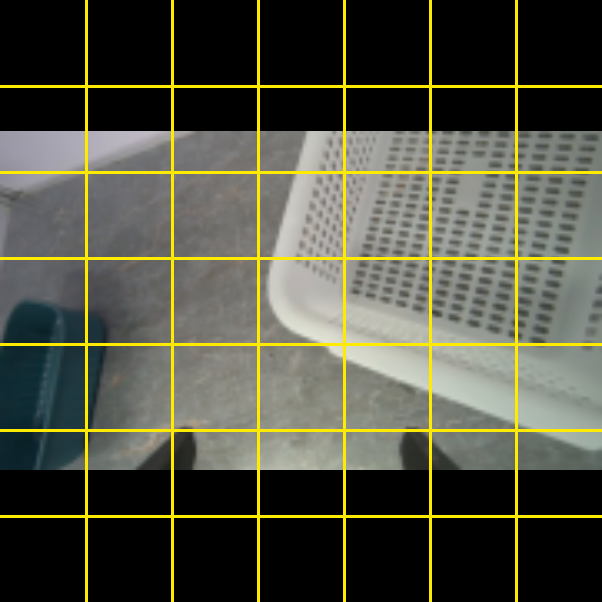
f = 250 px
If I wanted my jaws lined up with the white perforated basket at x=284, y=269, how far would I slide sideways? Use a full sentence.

The left-right offset of the white perforated basket at x=284, y=269 with respect to the end effector is 0.7 cm to the left.

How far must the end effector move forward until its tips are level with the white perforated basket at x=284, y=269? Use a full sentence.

Along where the gripper points, the separation between its tips and the white perforated basket at x=284, y=269 is 12.2 cm.

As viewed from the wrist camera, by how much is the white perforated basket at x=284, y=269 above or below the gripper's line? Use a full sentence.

Measured in the wrist cam image, the white perforated basket at x=284, y=269's vertical distance from the end effector's aim line is 1.9 cm up.

